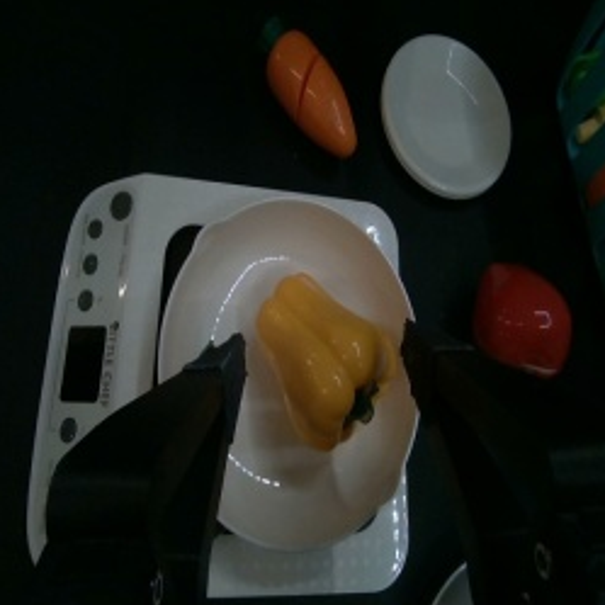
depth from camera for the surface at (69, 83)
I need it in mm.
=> 228 millimetres
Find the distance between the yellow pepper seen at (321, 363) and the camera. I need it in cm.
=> 16.7 centimetres
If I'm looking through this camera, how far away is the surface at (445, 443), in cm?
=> 11.6 centimetres
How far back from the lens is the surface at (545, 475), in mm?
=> 72 millimetres
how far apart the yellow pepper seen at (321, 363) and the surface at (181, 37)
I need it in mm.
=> 195 millimetres
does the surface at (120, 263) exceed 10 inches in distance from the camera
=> No
